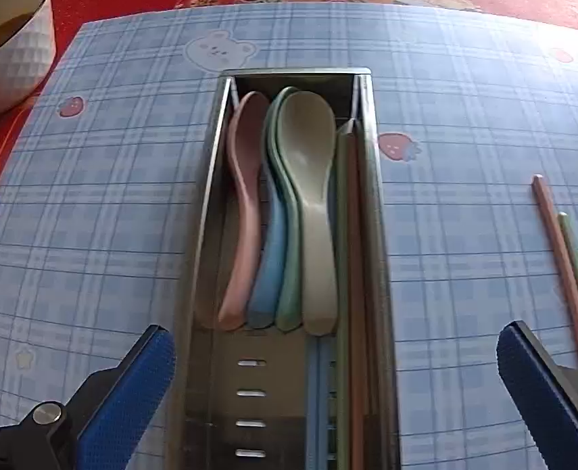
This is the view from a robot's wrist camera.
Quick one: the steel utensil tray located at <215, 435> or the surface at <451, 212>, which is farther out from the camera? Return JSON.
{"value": "surface at <451, 212>"}
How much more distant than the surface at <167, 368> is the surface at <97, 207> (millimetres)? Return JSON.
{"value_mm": 153}
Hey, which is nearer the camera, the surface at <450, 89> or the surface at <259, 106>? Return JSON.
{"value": "surface at <259, 106>"}
